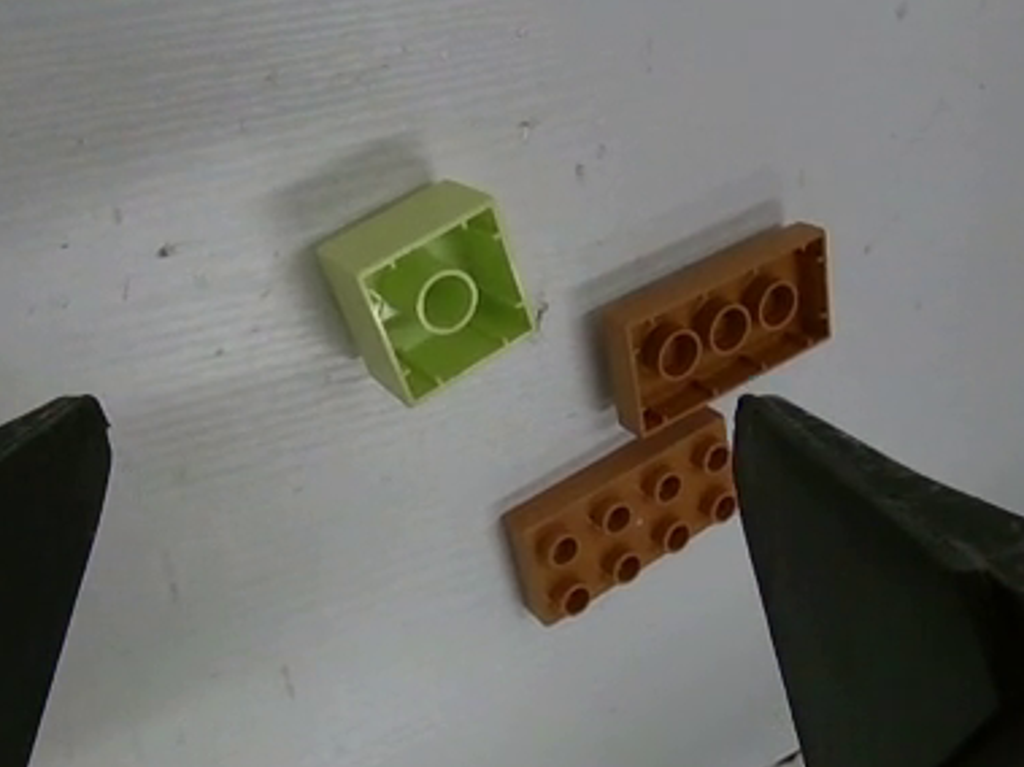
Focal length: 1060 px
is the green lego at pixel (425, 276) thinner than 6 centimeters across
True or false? True
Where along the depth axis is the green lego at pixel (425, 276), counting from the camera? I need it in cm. 20.1 centimeters
